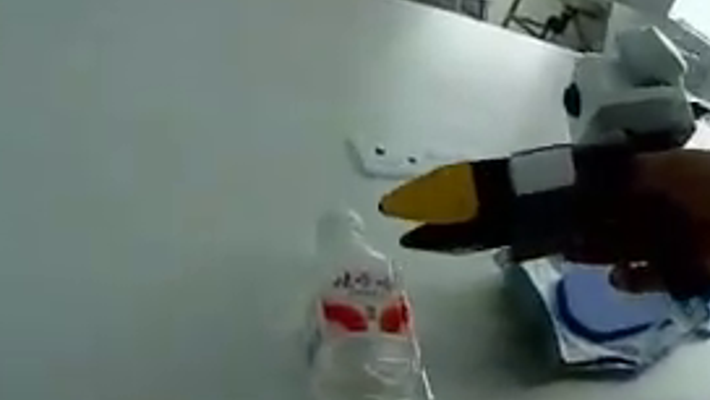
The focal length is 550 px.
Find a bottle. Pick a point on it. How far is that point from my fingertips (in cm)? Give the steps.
Where the fingertips would meet: at (404, 393), depth ~ 12.4 cm
Bottle: at (390, 388), depth ~ 24.8 cm
Ahead = object depth - fingertip depth = 24.8 - 12.4 = 12.4 cm
Right of the fingertips ~ -0.9 cm
Down from the fingertips ~ 4.7 cm
Distance = sqrt(ahead**2 + right**2 + down**2) = sqrt(12.4**2 + (-0.9)**2 + 4.7**2) = 13.3 cm
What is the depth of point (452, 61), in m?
0.834
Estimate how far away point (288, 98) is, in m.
0.527
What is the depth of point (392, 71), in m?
0.694
